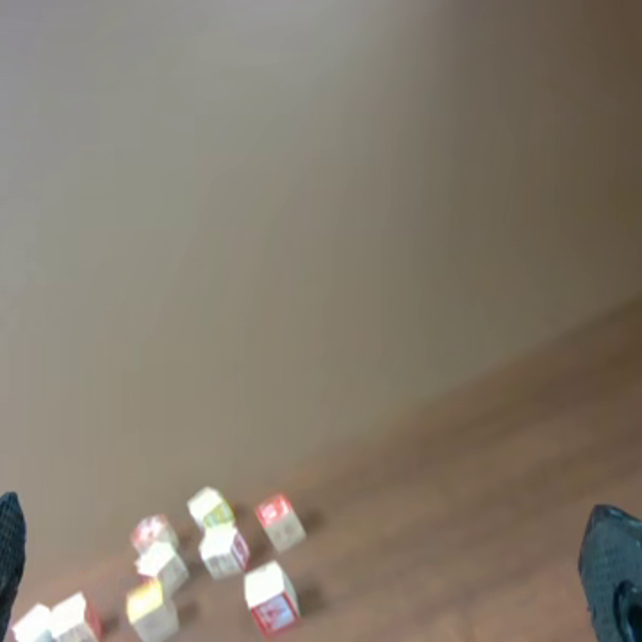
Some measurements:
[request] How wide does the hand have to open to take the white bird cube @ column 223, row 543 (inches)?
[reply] 1.6 in
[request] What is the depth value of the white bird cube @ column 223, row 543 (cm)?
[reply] 51.0 cm
